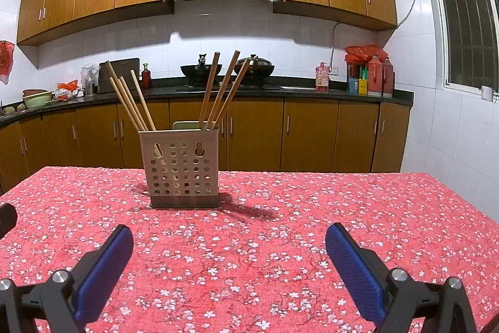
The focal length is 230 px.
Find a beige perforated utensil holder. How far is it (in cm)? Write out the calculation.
Location: (181, 160)
Opposite edges: (145, 169), (217, 168)
Apparent size = √((217 − 145)² + (169 − 168)²) = 72 px
Physical size ≈ 12.5 cm
Depth = focal length × physical size / apparent size = 230 × 12.5 / 72 = 39.9 cm
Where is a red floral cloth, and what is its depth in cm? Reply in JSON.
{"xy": [229, 306], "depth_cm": 21.7}
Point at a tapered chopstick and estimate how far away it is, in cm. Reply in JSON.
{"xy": [227, 101], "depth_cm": 34.7}
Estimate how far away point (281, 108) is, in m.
1.49
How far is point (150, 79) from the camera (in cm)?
187.3
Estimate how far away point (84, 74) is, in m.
1.75
